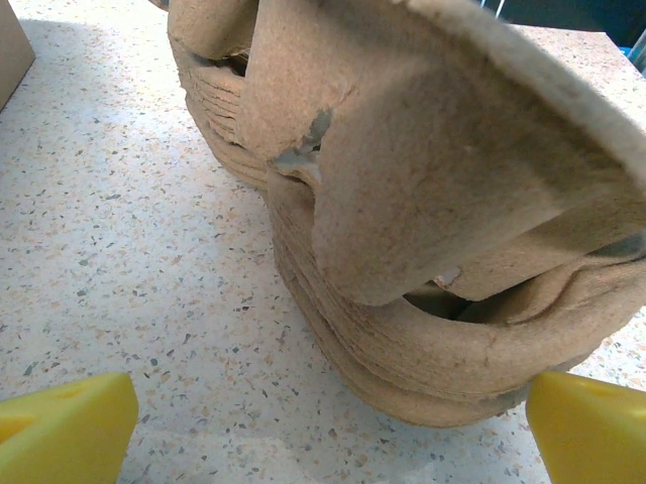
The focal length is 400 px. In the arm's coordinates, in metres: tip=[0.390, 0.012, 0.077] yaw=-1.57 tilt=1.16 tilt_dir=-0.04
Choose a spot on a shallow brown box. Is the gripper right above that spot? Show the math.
Shallow brown box: pixel (16, 52)
Where the gripper would land: (314, 456)
Offset right in the picture: about -0.212 m
Offset up in the picture: about 0.243 m
Picture right, in the arm's axes = (cos(yaw), sin(yaw)) = (cos(-1.57), sin(-1.57)) = (0.001, -1.000)
Picture up, in the arm's axes = (-sin(yaw), cos(yaw)) = (1.000, 0.001)
Move = offset right * picture right + offset up * picture up = -0.212 * (0.001, -1.000) + 0.243 * (1.000, 0.001) = (0.243, 0.212) m
New position = tip + move = (0.390, 0.012) + (0.243, 0.212) = (0.633, 0.224) m
Length of the move = sqrt(0.243^2 + 0.212^2) = 0.322 m
Lined up (within 0.02 m)? 0.322 >= 0.02, so no
